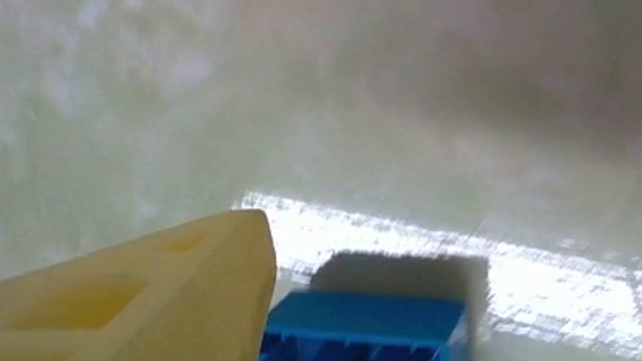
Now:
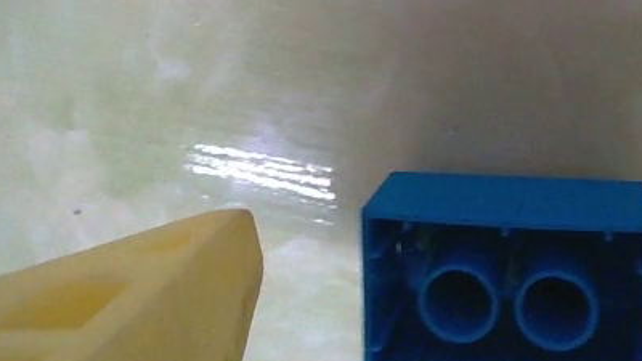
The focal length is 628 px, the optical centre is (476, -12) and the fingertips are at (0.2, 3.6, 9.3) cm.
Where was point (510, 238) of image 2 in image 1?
[349, 348]
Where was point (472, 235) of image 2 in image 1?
[333, 343]
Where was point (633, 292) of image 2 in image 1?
out of view
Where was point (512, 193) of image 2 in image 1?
[363, 312]
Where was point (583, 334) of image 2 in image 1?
out of view
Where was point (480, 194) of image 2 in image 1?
[341, 314]
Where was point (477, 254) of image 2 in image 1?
[335, 356]
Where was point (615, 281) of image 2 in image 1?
out of view
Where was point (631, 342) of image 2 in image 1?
out of view
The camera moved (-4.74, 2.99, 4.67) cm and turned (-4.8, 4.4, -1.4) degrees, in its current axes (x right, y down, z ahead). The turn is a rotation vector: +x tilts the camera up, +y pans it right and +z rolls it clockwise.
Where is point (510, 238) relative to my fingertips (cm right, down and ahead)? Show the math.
Match in image 1: (349, 348)
Lens distortion: small
Corrected for the turn = (349, 348) rotated by (4.8, -4.4, 1.4) degrees = (297, 283)
Shift in x = 297 − 510 = -213 px
Pixels from centre = 297 − 476 = -179 px
Depth = (focal length × move right − pixels from centre × move ahead) / shift = (628 × (-4.74) − (-179) × 4.67) / (-213) = (-2976.72 − (-835.93)) / (-213) = -2140.79 / (-213) = 10.1 cm
Right of the camera = (x − centre x) × depth / focal length = (510 − 476) × 10.1 / 628 = 0.5 cm
Down from the camera = (y − centre y) × depth / focal length = (238 − (-12)) × 10.1 / 628 = 4.0 cm
From the fingertips = (right, down, depth) − fingertips = (0.5, 4.0, 10.1) − (0.2, 3.6, 9.3) = (0.3, 0.4, 0.8) cm
Would closing now pinch that exact spot? yes
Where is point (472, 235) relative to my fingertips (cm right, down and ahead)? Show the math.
Match in image 1: (333, 343)
Lens distortion: small
Corrected for the turn = (333, 343) rotated by (4.8, -4.4, 1.4) degrees = (281, 279)
Shift in x = 281 − 472 = -191 px
Pixels from centre = 281 − 476 = -195 px
Depth = (focal length × move right − pixels from centre × move ahead) / shift = (628 × (-4.74) − (-195) × 4.67) / (-191) = (-2976.72 − (-910.65)) / (-191) = -2066.07 / (-191) = 10.8 cm
Right of the camera = (x − centre x) × depth / focal length = (472 − 476) × 10.8 / 628 = -0.1 cm
Down from the camera = (y − centre y) × depth / focal length = (235 − (-12)) × 10.8 / 628 = 4.2 cm
From the fingertips = (right, down, depth) − fingertips = (-0.1, 4.2, 10.8) − (0.2, 3.6, 9.3) = (-0.3, 0.6, 1.5) cm
Would closing now pinch that exact spot? maybe
